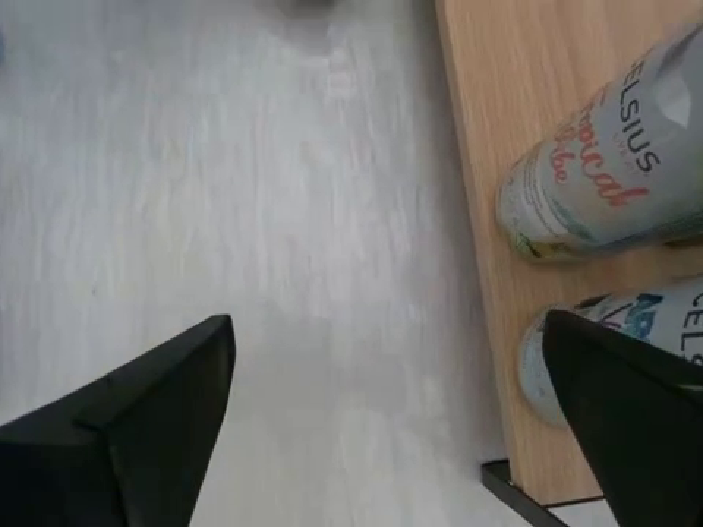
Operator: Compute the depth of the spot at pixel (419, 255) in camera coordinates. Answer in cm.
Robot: Roughly 26.6 centimeters from the viewpoint.
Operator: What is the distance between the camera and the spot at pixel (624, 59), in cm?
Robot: Close to 24.7 centimeters.
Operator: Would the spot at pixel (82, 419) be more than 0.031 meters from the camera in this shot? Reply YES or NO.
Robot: YES
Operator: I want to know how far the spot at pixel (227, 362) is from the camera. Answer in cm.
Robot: It's about 10.1 centimeters away.
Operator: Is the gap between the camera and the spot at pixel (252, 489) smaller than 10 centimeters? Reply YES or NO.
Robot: NO
